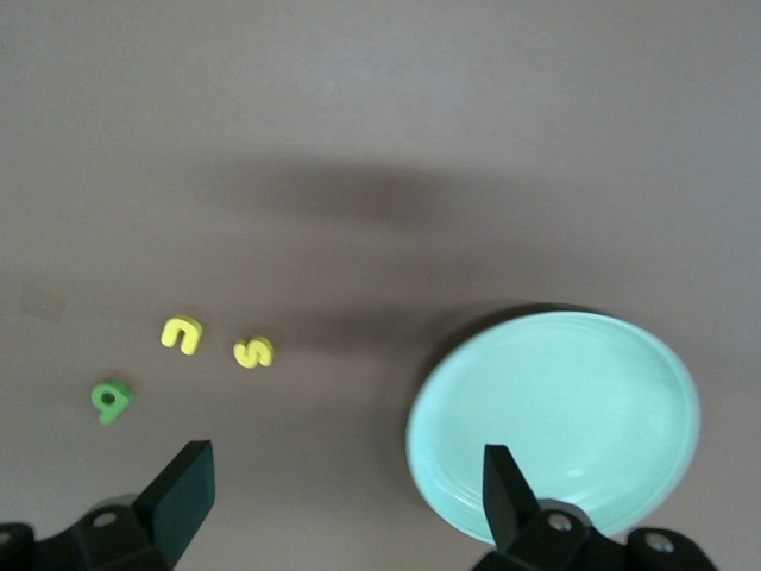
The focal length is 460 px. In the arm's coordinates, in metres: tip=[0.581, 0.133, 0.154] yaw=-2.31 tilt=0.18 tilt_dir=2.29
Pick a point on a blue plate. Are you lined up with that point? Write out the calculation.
Blue plate: pixel (590, 401)
Spot straight below the gripper: (370, 306)
Offset right in the image ≈ 0.159 m
Offset up in the image ≈ -0.073 m
Image right, in the arm's axes = (cos(yaw), sin(yaw)) = (cos(-2.31), sin(-2.31)) = (-0.674, -0.739)
Image up, in the arm's axes = (-sin(yaw), cos(yaw)) = (0.739, -0.674)
Move = offset right × image right + offset up × image up = 0.159 × (-0.674, -0.739) + (-0.073) × (0.739, -0.674) = (-0.161, -0.068) m
New position = tip + move = (0.581, 0.133) + (-0.161, -0.068) = (0.420, 0.065) m
Length of the move = √((-0.161)² + (-0.068)²) = 0.175 m
Lined up (within 0.02 m)? 0.175 ≥ 0.02, so no
